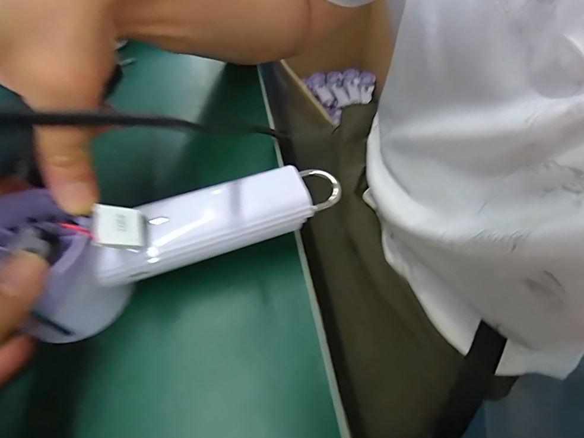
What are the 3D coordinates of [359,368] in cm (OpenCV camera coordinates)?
(6.4, 14.1, 32.8)

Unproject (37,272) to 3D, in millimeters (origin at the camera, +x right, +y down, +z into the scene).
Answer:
(-108, 22, 147)

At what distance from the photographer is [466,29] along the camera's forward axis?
0.768 feet

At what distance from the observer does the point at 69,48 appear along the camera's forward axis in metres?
0.148

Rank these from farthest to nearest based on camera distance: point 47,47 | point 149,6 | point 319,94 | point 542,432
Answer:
point 319,94 → point 542,432 → point 149,6 → point 47,47

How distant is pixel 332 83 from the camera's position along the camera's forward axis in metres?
1.398

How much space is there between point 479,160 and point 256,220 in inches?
7.21

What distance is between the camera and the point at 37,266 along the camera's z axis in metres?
0.147

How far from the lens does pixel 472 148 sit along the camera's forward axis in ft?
0.881

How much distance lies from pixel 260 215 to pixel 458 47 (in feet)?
0.622

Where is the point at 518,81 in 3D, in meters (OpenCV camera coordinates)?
(0.143, -0.087, 0.219)

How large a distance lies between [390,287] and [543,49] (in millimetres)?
240

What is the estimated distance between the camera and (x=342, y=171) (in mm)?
435

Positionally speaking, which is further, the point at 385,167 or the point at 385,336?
the point at 385,167

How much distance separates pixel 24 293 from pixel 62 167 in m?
0.059

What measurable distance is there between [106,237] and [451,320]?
31.3cm

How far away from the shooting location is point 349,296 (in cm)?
36.1

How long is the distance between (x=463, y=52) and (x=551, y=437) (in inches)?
34.58

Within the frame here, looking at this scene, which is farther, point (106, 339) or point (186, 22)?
point (186, 22)

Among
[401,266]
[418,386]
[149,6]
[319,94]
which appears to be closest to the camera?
[149,6]

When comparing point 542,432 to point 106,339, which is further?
point 542,432

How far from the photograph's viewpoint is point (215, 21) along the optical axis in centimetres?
25.4

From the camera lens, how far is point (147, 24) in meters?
0.214
